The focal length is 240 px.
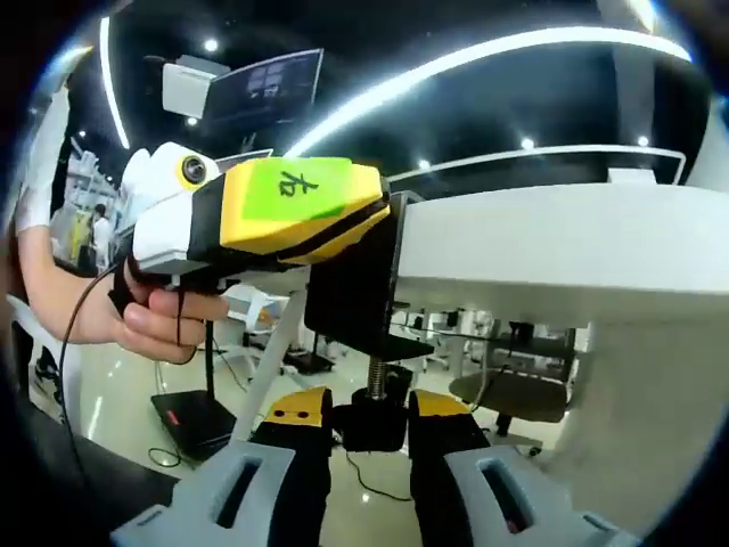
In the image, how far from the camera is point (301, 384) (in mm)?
1589

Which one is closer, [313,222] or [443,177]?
[313,222]

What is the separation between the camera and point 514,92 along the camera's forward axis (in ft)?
5.74

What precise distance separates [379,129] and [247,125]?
8.859ft

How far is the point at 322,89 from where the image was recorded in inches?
90.36

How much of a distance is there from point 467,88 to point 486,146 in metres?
1.01

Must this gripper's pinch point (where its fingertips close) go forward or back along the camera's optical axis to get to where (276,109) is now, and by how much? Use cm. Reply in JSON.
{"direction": "forward", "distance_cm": 57.1}

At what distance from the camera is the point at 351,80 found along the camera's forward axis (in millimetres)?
2130

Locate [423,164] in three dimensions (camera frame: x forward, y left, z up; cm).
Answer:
(344.9, -74.0, 171.6)

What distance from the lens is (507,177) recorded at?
3203 millimetres

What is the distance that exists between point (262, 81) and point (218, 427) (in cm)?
141.1

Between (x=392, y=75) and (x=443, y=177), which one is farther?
(x=443, y=177)

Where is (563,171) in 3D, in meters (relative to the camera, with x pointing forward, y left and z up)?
(2.521, -2.772, 1.523)

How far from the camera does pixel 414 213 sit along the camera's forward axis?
7.3 centimetres

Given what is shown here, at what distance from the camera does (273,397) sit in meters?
1.28

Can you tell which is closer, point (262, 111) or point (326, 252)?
point (326, 252)

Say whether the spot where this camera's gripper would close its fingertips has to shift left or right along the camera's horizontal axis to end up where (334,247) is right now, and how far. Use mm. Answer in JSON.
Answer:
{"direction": "left", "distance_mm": 26}

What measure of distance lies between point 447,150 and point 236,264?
3663 mm

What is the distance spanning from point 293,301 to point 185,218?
63.7 cm

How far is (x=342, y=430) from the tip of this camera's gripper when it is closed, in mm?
47

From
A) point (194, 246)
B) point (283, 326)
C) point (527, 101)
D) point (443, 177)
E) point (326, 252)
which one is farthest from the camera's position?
point (443, 177)

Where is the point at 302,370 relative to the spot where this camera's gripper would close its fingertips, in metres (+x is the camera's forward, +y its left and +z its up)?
(1.718, 0.627, -0.755)

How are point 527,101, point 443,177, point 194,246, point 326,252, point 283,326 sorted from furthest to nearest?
1. point 443,177
2. point 527,101
3. point 283,326
4. point 326,252
5. point 194,246

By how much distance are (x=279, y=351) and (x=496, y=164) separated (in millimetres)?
3683

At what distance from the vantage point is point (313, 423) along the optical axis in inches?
2.89

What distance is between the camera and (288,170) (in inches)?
2.37

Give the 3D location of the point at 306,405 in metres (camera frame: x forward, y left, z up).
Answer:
(0.085, 0.028, -0.053)
